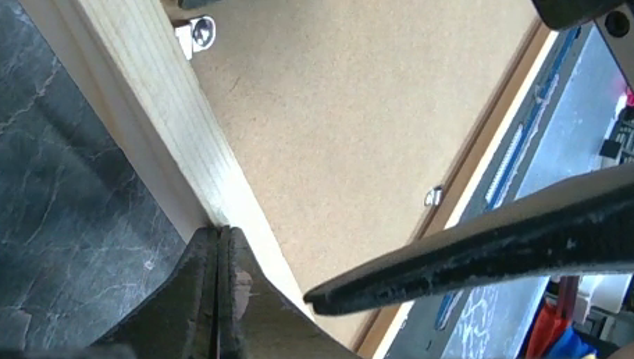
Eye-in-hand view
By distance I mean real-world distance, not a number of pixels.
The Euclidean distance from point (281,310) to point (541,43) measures 326 mm.
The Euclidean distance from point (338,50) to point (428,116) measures 91 mm.
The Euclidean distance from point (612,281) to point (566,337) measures 190 mm.
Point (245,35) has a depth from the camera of 150 mm.
